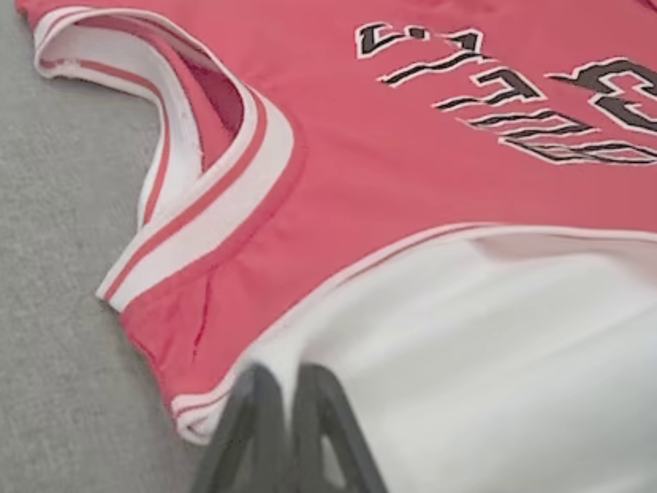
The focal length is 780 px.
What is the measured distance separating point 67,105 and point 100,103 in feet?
0.041

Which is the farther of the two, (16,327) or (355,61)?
(355,61)

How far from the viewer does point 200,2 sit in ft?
1.134

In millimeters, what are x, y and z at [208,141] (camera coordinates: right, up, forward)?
(-43, 36, 275)

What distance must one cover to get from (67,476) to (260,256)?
83 millimetres

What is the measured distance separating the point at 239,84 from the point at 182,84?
0.075 ft

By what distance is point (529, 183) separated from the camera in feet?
0.875

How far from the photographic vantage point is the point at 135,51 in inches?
12.20

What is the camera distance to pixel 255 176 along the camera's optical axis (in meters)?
0.250

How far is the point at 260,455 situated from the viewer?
3.31 inches

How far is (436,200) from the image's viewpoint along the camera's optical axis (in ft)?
0.816

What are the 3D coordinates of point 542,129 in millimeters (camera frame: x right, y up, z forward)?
(81, 44, 306)

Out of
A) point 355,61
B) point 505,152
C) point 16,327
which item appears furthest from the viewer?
point 355,61

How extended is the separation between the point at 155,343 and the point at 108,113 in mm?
120

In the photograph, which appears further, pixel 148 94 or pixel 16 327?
pixel 148 94

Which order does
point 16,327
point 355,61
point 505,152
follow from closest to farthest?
point 16,327, point 505,152, point 355,61

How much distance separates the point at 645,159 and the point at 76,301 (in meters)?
0.211

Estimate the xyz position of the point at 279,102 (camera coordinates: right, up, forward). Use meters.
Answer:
(-0.018, 0.052, 0.289)

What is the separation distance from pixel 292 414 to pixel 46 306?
0.152 m

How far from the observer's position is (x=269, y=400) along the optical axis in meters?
0.092

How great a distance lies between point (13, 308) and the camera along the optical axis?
21.8 centimetres

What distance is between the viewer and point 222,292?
0.221 metres
